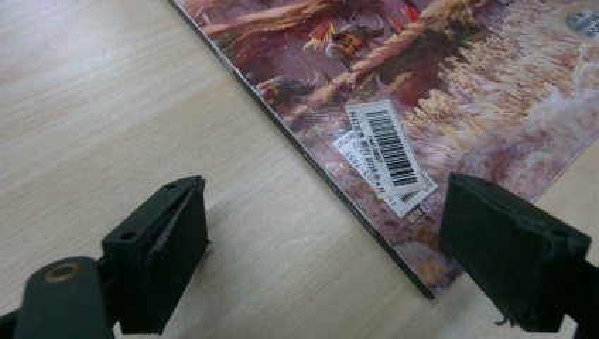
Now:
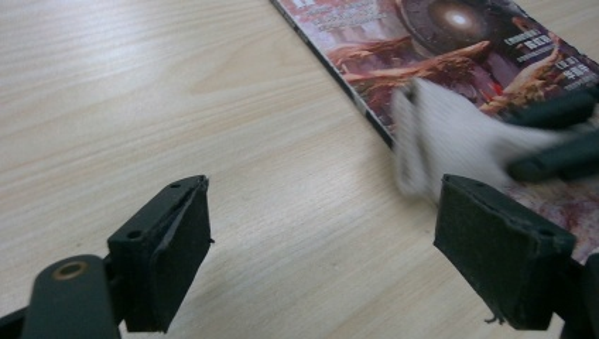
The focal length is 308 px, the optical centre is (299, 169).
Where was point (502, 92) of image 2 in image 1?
[417, 17]
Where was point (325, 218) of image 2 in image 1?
hidden
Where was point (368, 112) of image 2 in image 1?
[235, 70]
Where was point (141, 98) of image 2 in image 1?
out of view
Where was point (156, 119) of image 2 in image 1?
out of view
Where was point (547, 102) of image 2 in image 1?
moved
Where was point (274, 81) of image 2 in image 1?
[118, 50]
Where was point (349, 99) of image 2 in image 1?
[217, 58]
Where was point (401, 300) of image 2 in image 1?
[269, 317]
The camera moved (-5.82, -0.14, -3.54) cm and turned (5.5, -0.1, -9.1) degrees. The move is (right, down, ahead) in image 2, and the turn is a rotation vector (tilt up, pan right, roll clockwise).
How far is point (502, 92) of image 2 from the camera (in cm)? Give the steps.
In image 1: (417, 17)
Lens distortion: small
Without the rotation = (417, 17) rotated by (-5.5, 0.1, 9.1) degrees = (433, 71)
Parallax in x = 433 - 502 = -69 px
Pixels from centre = 433 - 299 = 134 px
Depth = (focal length * move right - pixels from centre * move ahead) / parallax = (308 * (-5.82) - 134 * (-3.54)) / (-69) = (-1792.56 - (-474.36)) / (-69) = -1318.2 / (-69) = 19.1 cm
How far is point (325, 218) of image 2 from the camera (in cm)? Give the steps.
In image 1: hidden, so can't triangulate
Depth by eye ≈ 13.8 cm
